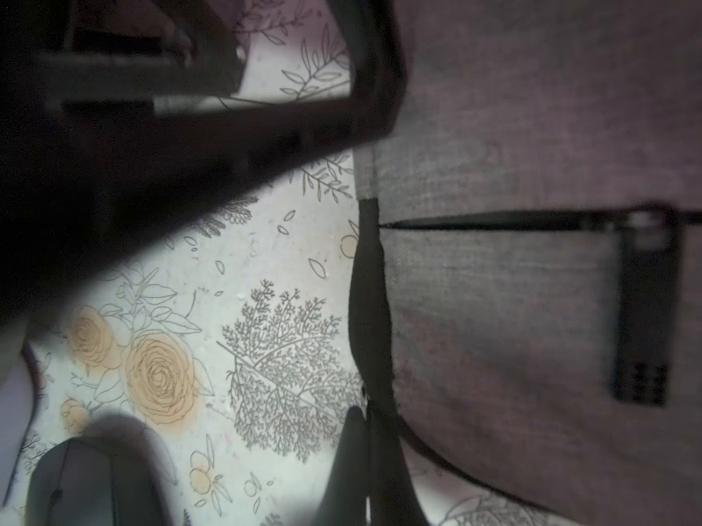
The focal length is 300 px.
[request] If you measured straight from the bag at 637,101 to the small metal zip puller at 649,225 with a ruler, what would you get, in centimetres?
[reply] Estimated: 2.6 cm.
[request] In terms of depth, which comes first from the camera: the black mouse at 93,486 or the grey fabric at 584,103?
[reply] The grey fabric is closer to the camera.
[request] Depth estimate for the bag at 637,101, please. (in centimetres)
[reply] Estimated at 6.5 cm.
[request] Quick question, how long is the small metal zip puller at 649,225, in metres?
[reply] It's 0.048 m long.
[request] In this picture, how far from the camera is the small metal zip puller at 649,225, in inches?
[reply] 2.6 in from the camera.
